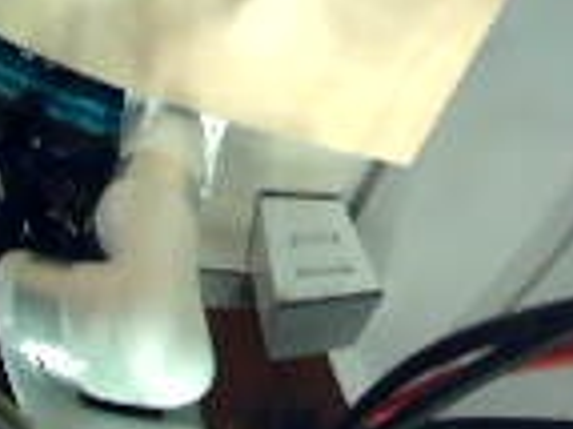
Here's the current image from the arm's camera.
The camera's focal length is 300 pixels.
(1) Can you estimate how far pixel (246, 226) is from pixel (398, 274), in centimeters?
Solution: 77.3
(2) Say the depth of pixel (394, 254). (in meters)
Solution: 1.207
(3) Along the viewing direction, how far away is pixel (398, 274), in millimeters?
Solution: 1186
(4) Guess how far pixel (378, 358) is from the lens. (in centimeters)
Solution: 132.9
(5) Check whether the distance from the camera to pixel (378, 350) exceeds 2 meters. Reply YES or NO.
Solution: NO.
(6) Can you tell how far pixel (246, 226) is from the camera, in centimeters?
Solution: 161.5
